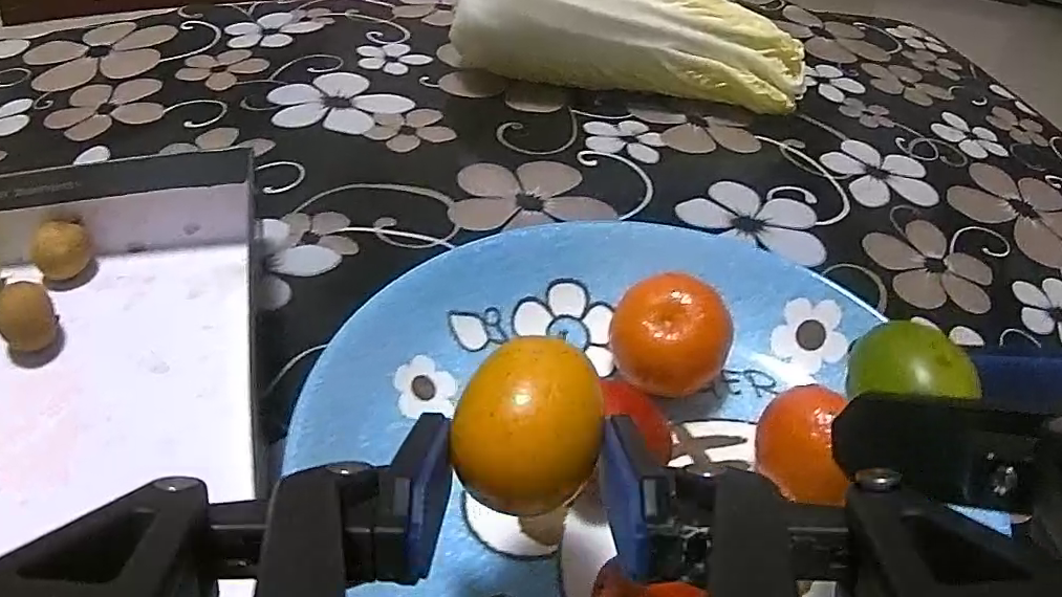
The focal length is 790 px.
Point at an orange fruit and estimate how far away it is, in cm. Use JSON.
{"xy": [672, 328], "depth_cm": 24.0}
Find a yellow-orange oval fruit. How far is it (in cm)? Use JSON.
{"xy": [532, 408], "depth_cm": 14.5}
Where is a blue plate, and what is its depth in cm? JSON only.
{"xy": [503, 583], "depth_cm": 19.8}
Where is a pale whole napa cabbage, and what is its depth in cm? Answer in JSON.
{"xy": [549, 6], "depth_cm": 39.6}
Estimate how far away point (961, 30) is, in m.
2.207
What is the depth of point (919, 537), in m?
0.082
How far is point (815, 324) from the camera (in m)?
0.266
